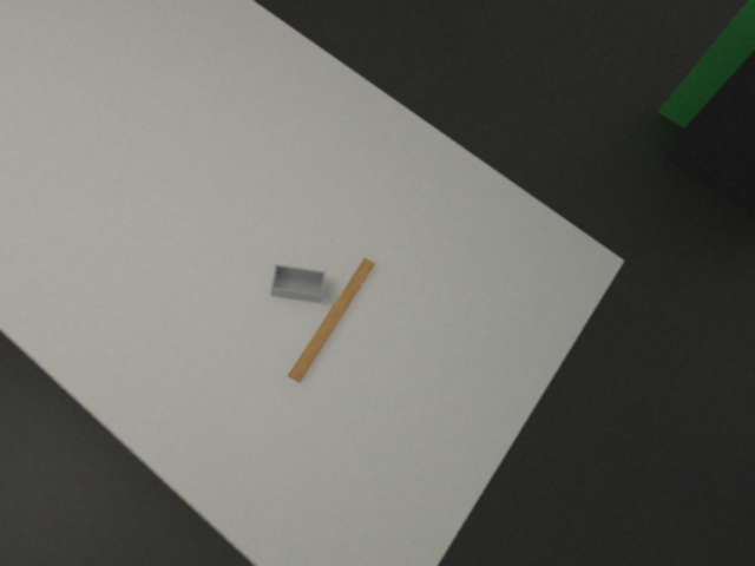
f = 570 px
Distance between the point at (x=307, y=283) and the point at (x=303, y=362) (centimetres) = 16.2
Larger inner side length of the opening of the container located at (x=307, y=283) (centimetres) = 8.7
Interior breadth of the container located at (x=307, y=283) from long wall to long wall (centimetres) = 4.6
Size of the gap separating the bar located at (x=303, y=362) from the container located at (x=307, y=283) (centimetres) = 2.2
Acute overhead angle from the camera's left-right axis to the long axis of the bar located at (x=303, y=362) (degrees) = 63
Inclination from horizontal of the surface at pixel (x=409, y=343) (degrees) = 0
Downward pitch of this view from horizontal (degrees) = 56
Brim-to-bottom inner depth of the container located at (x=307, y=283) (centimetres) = 2.2
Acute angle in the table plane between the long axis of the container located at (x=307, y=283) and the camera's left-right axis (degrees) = 3
